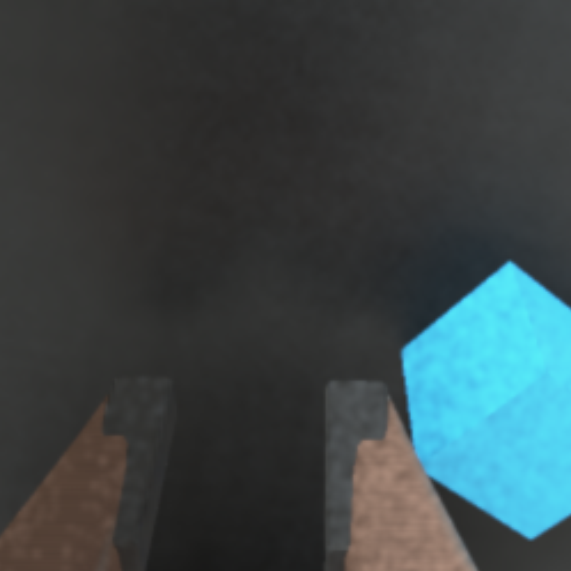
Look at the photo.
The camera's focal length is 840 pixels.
Tell me how far it is between the spot at (147, 122) and the block @ (521, 404). -> The straight-line distance between the spot at (147, 122) and the block @ (521, 404) is 6.4 centimeters.
the depth at the spot at (85, 221)? -> Looking through the camera, the spot at (85, 221) is about 12.7 centimeters away.
What depth does the camera see the block @ (521, 404) at? -> From where the picture was taken, the block @ (521, 404) is about 11.5 centimeters away.
Depth estimate for the spot at (567, 296), please. -> From where the picture was taken, the spot at (567, 296) is about 13.4 centimeters away.
Looking at this photo, what's the depth of the spot at (416, 429)? -> The distance between the camera and the spot at (416, 429) comes out to 12.7 centimeters.
